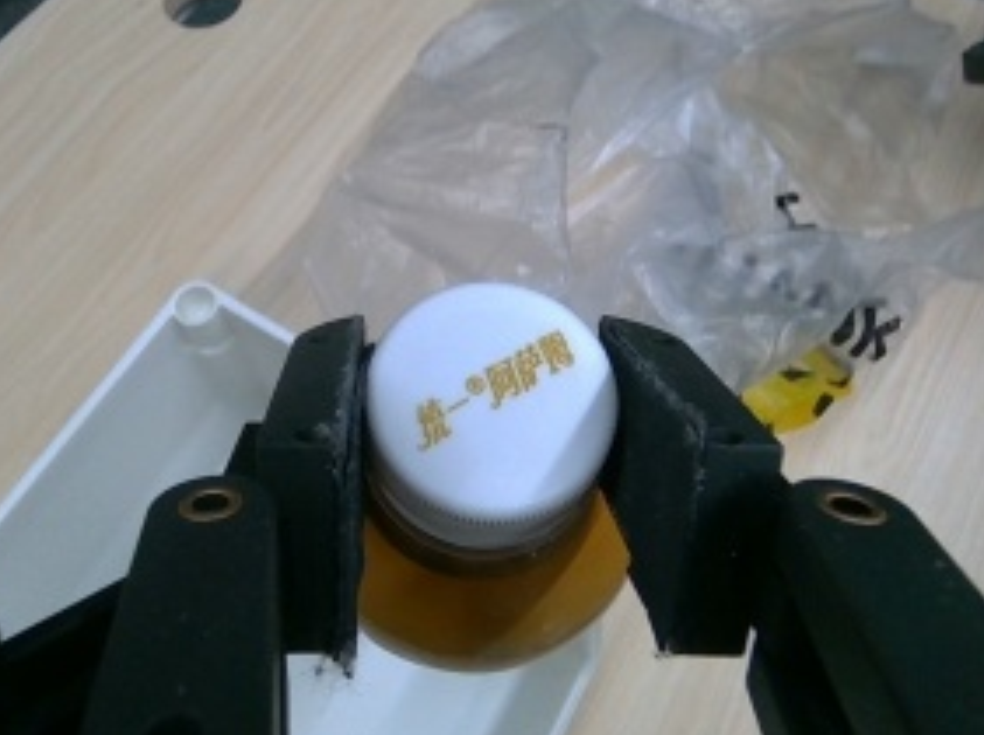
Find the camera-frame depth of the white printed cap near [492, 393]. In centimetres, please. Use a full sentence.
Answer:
The white printed cap near [492, 393] appears at a camera distance of 9.2 centimetres.
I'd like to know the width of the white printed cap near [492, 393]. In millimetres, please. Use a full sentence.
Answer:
From the image, the width of the white printed cap near [492, 393] is estimated at 30 millimetres.
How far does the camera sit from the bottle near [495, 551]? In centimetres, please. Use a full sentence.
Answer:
The camera sees the bottle near [495, 551] at a depth of 9.3 centimetres.
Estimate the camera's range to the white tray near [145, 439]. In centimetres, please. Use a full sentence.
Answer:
In camera coordinates, the white tray near [145, 439] has a depth of 32.0 centimetres.
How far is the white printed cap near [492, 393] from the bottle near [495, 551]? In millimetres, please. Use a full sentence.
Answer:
The segment joining the white printed cap near [492, 393] and the bottle near [495, 551] has a length of 20 millimetres.
